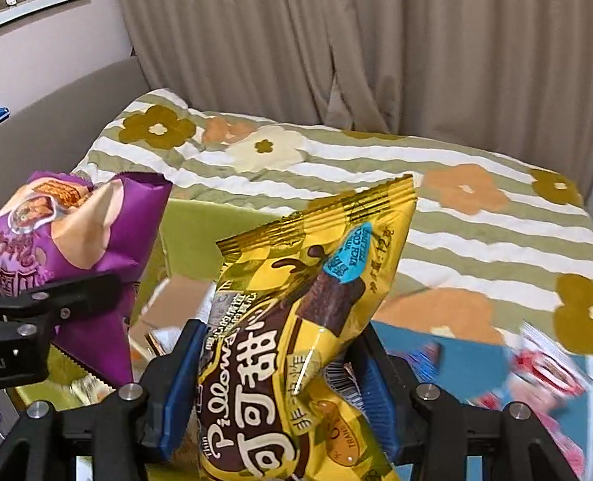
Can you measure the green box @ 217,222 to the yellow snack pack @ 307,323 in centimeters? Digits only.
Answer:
33.4
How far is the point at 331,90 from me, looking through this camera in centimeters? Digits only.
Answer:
120.6
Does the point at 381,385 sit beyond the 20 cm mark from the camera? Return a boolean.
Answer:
false
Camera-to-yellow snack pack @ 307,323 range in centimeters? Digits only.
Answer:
8.6
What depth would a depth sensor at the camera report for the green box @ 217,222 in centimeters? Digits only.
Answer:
40.1
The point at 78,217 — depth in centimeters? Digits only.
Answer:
14.5
